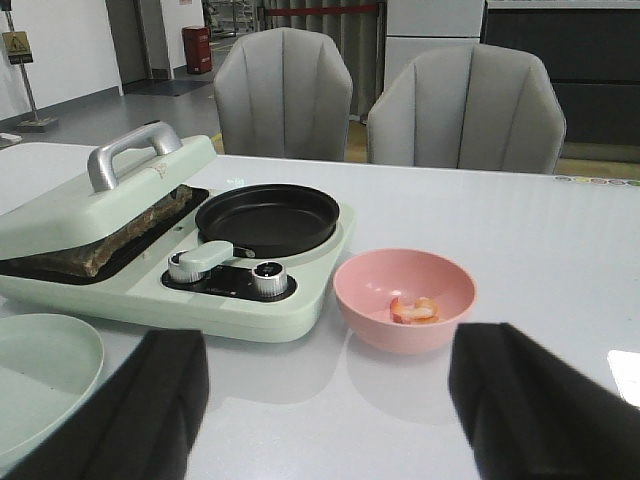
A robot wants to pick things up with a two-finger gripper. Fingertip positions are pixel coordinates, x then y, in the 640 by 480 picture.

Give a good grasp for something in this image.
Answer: [[241, 286], [298, 281]]

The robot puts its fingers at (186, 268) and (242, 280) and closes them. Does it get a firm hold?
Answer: Yes

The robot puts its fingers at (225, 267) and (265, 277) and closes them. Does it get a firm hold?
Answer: No

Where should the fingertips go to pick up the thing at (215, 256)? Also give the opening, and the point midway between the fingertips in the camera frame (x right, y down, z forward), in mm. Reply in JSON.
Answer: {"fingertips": [[175, 298], [245, 260]], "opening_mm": 83, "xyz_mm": [-97, 46, 456]}

